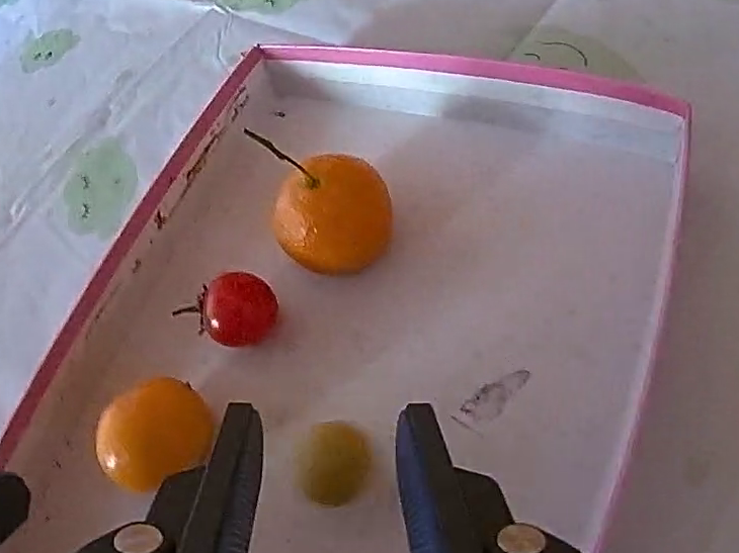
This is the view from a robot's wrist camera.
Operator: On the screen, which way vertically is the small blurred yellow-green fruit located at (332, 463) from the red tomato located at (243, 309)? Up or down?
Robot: down
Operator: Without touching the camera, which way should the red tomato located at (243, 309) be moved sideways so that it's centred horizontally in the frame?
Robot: right
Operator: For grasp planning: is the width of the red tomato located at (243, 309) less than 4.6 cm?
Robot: Yes
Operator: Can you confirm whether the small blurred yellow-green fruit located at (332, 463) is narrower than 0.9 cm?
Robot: No
